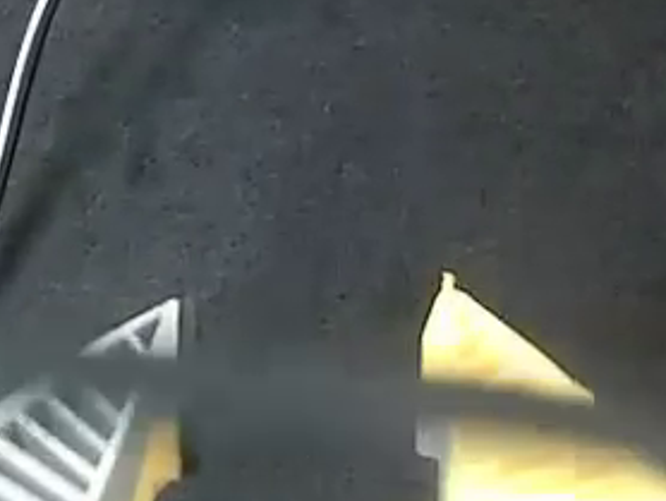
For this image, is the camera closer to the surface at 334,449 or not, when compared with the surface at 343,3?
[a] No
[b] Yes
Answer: [b]
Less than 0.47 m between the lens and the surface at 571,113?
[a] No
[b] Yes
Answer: [b]
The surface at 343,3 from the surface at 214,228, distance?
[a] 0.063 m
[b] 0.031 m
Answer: [a]
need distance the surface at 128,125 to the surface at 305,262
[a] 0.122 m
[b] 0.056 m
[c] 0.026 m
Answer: [b]
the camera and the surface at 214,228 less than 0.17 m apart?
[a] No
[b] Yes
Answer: [a]
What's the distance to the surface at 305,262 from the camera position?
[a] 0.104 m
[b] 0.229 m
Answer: [b]
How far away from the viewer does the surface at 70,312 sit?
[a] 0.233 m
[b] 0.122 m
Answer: [a]
